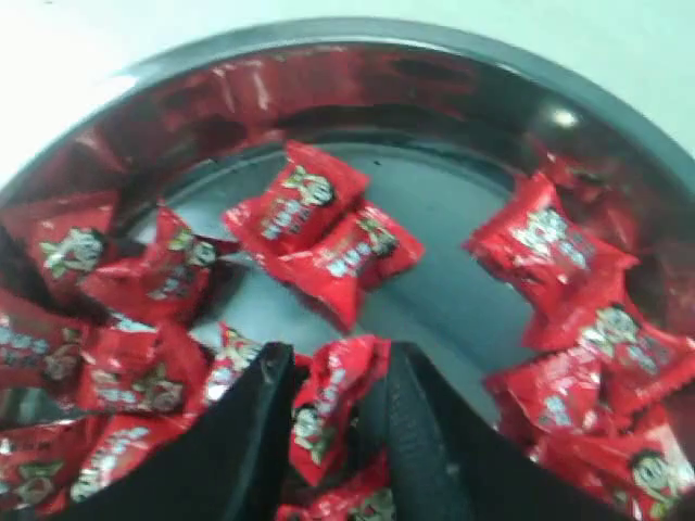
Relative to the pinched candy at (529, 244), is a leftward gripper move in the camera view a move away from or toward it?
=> Away from
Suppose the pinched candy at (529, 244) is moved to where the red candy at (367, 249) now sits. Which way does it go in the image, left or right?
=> Left
